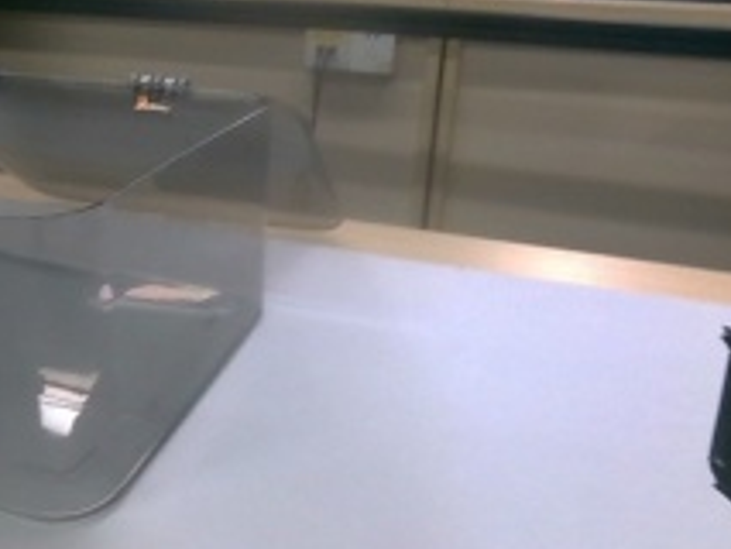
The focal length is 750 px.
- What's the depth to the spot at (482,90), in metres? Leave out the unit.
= 1.46
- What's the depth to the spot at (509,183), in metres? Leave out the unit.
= 1.53
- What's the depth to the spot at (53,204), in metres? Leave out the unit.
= 0.37
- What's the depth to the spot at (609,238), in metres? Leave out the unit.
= 1.54
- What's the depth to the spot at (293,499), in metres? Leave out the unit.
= 0.23
